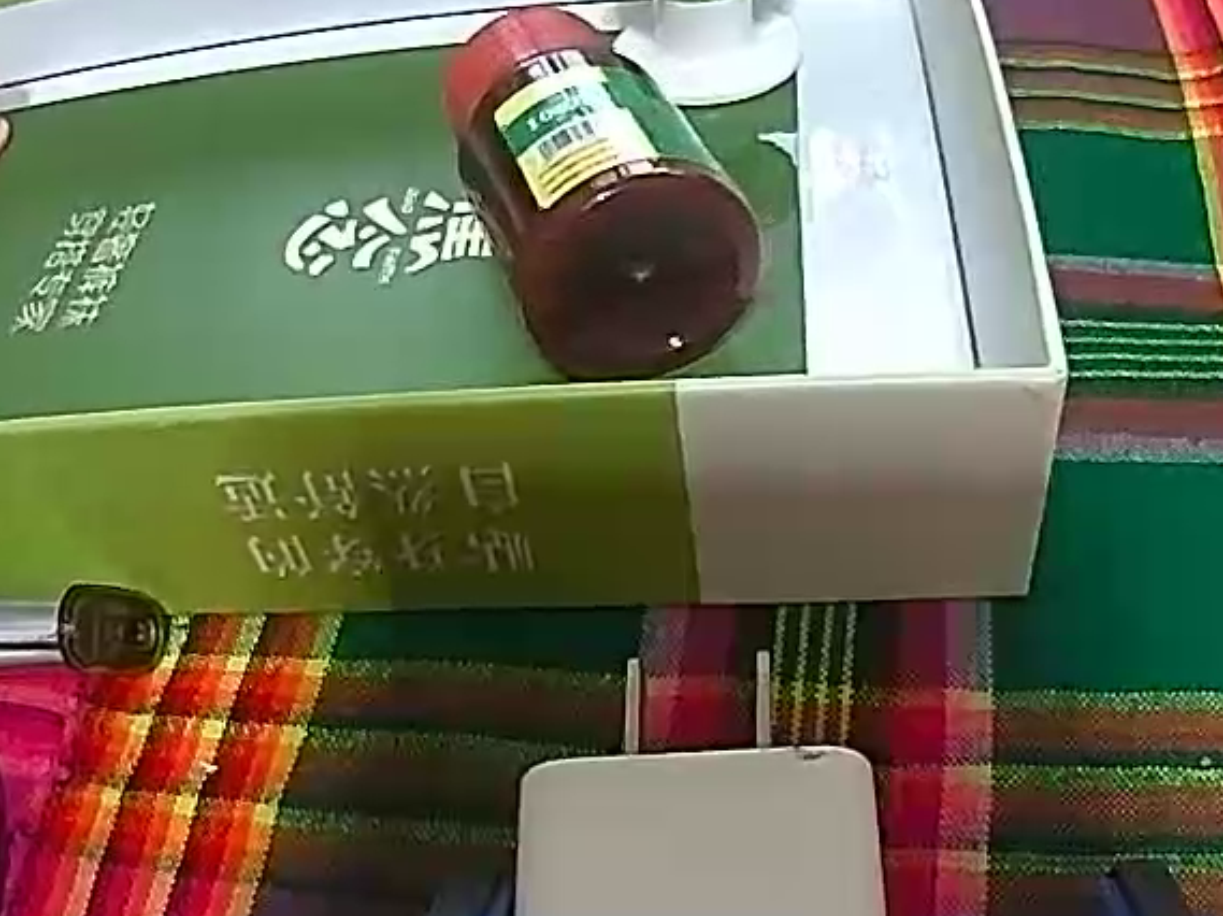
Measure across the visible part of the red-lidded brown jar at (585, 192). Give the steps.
Actual span ≈ 2.8 cm
Edge pixels: (491, 231), (704, 145)
Span in the image = √((704 − 491)² + (231 − 145)²) = 230 px
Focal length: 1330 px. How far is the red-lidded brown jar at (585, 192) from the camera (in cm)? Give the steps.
Depth = focal length × actual span / span in the image = 1330 × 2.8 / 230 = 16.2 cm
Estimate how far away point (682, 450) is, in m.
0.128
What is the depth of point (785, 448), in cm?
12.9
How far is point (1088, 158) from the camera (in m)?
0.204
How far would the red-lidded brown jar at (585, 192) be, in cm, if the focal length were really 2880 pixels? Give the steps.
Depth = focal length × actual span / span in the image = 2880 × 2.8 / 230 = 35.1 cm
